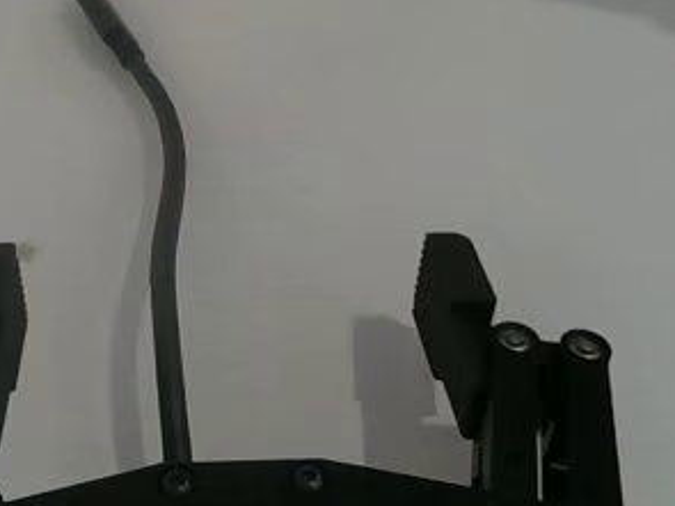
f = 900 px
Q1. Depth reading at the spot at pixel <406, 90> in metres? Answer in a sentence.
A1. The distance between the lens and the spot at pixel <406, 90> is 0.233m.

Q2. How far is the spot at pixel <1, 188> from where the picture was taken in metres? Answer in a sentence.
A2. The estimated depth of the spot at pixel <1, 188> from the camera is 0.225m.

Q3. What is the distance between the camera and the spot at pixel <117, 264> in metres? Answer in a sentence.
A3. The spot at pixel <117, 264> is at a depth of 0.209m.

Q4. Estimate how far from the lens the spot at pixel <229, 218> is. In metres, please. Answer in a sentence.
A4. From the viewpoint of this photo, the spot at pixel <229, 218> is 0.214m away.

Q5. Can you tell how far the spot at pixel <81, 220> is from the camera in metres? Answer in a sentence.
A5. The distance between the lens and the spot at pixel <81, 220> is 0.217m.

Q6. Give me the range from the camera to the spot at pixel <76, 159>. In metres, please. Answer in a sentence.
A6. The distance from the camera to the spot at pixel <76, 159> is 0.228m.

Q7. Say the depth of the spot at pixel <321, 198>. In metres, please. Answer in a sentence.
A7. Measured from the camera, the spot at pixel <321, 198> is 0.216m away.

